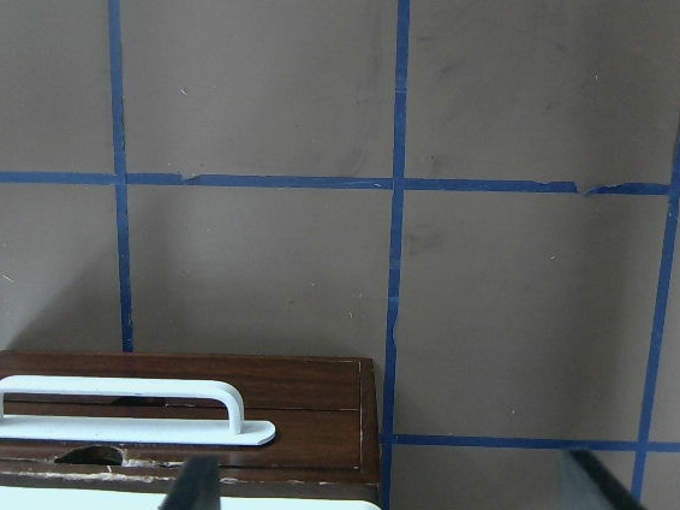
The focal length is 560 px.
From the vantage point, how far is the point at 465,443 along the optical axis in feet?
1.675

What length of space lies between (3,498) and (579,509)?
29.6 cm

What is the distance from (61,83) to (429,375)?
0.406 meters

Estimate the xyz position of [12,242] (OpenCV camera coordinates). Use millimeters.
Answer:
(-292, -11, 498)

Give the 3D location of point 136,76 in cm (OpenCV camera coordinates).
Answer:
(-17.1, -15.0, 47.0)

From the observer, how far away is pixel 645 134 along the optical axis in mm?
463

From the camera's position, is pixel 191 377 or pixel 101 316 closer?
pixel 191 377

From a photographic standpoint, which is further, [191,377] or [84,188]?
[84,188]

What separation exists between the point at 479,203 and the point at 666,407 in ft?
0.829

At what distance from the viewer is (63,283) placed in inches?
19.76

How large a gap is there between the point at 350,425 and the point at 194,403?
0.369 feet

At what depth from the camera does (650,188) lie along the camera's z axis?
0.469m

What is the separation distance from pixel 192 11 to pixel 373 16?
148 millimetres

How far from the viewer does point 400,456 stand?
1.690 feet

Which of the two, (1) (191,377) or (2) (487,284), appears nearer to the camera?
(1) (191,377)

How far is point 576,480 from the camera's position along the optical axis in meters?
0.132

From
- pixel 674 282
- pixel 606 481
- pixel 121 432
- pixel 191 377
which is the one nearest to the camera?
pixel 606 481

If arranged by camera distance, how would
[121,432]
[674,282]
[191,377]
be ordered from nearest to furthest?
[121,432]
[191,377]
[674,282]

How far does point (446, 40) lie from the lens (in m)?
0.457

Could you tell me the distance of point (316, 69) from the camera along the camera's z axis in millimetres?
464

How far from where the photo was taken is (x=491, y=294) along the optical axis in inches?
19.23

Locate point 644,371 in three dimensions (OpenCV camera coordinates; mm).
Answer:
(272, 104, 495)

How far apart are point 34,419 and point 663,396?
50.9 cm
